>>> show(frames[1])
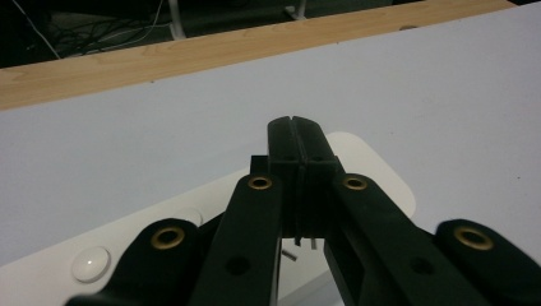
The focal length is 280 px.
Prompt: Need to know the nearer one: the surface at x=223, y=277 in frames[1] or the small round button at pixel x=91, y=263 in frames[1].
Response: That would be the surface at x=223, y=277 in frames[1].

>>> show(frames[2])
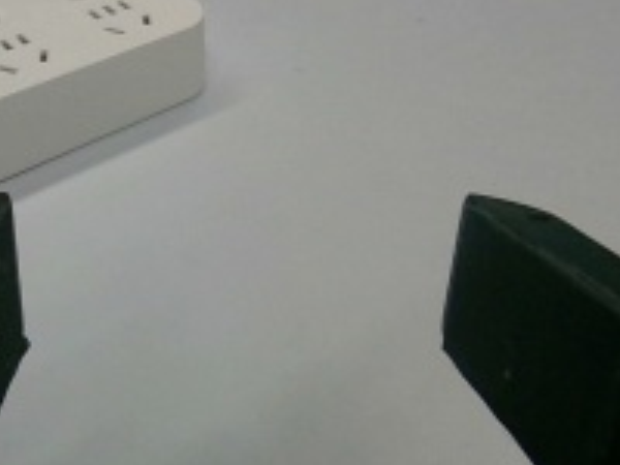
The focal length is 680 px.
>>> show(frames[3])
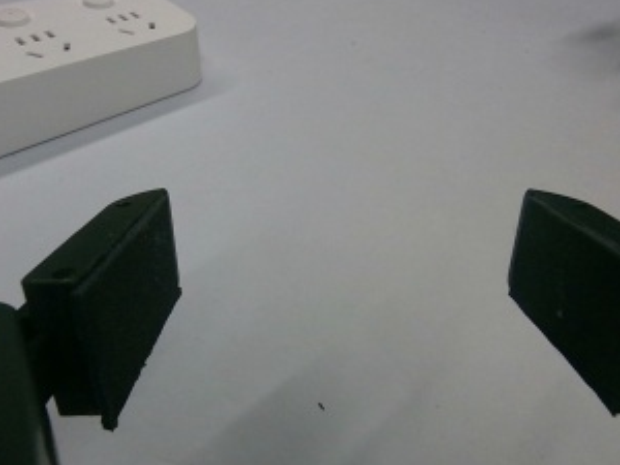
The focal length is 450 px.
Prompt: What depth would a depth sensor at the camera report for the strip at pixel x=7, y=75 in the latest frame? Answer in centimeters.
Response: About 17.4 cm.

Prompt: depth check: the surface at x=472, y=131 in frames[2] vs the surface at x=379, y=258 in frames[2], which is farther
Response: Looks like the surface at x=472, y=131 in frames[2].

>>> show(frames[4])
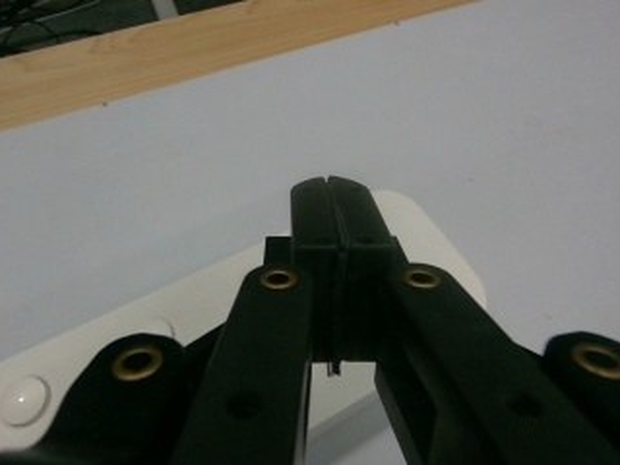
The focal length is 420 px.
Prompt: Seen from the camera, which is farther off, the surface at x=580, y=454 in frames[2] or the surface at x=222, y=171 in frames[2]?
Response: That's the surface at x=222, y=171 in frames[2].

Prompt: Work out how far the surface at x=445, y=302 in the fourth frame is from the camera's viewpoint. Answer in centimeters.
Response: Close to 7.1 cm.

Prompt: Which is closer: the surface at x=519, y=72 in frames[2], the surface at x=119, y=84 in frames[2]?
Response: Going with the surface at x=119, y=84 in frames[2].

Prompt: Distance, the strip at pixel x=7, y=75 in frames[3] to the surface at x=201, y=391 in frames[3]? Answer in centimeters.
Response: That's roughly 14.5 cm.

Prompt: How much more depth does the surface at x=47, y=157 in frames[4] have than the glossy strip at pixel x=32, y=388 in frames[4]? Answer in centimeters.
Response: Estimated 9.2 cm.

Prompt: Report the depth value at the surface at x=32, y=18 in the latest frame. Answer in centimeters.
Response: It's roughly 137.1 cm from the lens.

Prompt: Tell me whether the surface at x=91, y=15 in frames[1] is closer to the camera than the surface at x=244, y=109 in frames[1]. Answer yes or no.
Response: No

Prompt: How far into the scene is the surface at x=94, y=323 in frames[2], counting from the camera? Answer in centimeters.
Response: 18.1 cm, roughly.

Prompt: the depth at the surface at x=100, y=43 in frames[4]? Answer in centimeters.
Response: Depth: 30.3 cm.

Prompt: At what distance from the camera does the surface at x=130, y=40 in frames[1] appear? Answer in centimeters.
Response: It's about 152.1 cm away.

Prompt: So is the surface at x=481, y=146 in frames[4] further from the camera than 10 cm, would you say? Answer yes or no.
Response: Yes

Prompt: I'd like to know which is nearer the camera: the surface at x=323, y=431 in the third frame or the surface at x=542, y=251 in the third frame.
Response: The surface at x=542, y=251 in the third frame, I think.

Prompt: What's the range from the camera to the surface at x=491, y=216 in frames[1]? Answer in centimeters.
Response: 18.3 cm from the camera.

